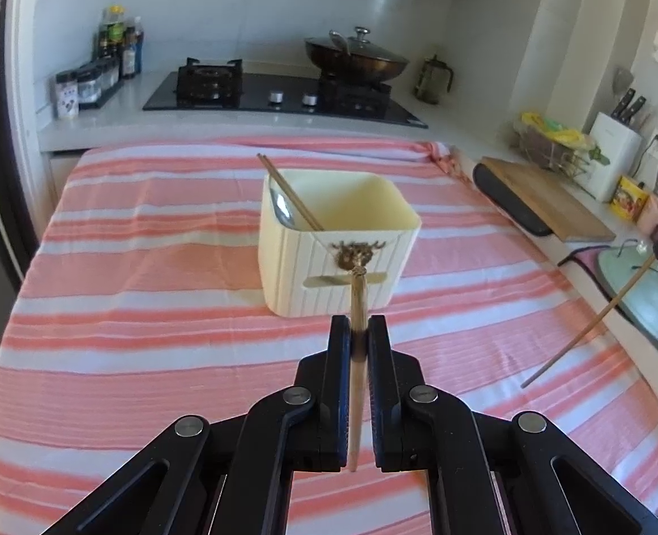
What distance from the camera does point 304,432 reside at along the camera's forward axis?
7.1 cm

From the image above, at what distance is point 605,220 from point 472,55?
73.2cm

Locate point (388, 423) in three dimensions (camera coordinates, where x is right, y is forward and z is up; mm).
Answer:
(12, 70, -34)

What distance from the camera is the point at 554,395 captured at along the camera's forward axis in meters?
0.36

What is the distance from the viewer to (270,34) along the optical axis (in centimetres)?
102.1

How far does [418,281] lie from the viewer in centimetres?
48.8

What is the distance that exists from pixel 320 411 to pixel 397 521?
10.20 inches

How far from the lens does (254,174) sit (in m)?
0.63

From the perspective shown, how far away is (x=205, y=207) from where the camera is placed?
0.53 meters

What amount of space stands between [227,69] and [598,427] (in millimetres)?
1139

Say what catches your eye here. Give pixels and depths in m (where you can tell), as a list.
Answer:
- stove [282,92]
- cream holder [338,242]: 0.339 m

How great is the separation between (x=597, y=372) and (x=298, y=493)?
17.55 inches

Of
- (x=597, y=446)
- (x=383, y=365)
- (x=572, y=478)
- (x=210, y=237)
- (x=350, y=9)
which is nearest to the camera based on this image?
(x=572, y=478)

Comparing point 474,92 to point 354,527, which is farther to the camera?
point 474,92

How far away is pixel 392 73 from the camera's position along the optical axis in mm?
879

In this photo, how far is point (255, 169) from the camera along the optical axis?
642 millimetres

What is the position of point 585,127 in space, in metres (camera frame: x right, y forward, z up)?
(0.790, 0.804, 0.418)

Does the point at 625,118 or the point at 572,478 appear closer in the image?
the point at 572,478
